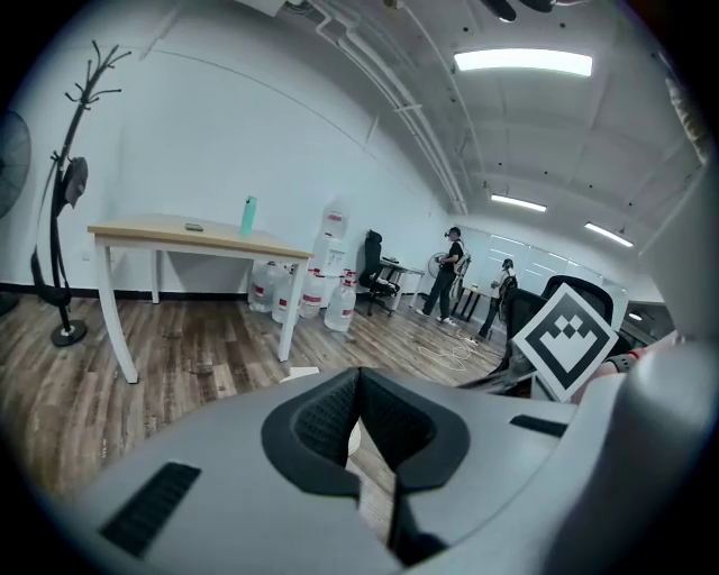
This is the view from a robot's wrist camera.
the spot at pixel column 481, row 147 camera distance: 286 centimetres
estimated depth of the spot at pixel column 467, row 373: 165 centimetres
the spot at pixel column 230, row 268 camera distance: 152 centimetres
